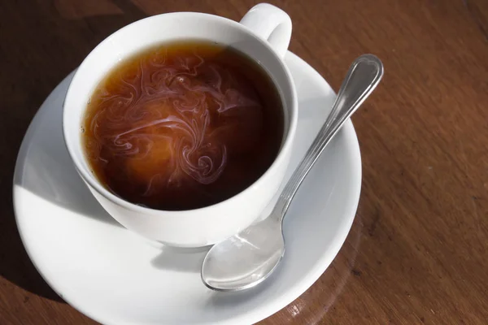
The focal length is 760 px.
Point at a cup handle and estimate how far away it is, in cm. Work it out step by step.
Pixel: (270, 26)
Endpoints: (250, 8), (289, 44)
Span in the image = √((289 − 250)² + (44 − 8)²) = 53 px
Real span ≈ 2.2 cm
Depth = focal length × real span ÷ span in the image = 760 × 2.2 ÷ 53 = 31.5 cm
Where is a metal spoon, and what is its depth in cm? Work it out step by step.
Pixel: (267, 233)
Endpoints: (221, 290), (377, 59)
Span in the image = √((377 − 221)² + (290 − 59)²) = 279 px
Real span ≈ 11.5 cm
Depth = focal length × real span ÷ span in the image = 760 × 11.5 ÷ 279 = 31.3 cm
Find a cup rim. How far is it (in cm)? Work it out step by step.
Pixel: (221, 203)
Endpoints: (73, 162), (294, 86)
Span in the image = √((294 − 73)² + (162 − 86)²) = 234 px
Real span ≈ 8.5 cm
Depth = focal length × real span ÷ span in the image = 760 × 8.5 ÷ 234 = 27.6 cm
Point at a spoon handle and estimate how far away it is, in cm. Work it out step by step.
Pixel: (334, 121)
Endpoints: (274, 215), (375, 56)
Span in the image = √((375 − 274)² + (215 − 56)²) = 188 px
Real span ≈ 8.1 cm
Depth = focal length × real span ÷ span in the image = 760 × 8.1 ÷ 188 = 32.7 cm
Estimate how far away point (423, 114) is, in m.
0.362
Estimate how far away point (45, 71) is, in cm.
37.6
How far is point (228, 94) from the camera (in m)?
0.330
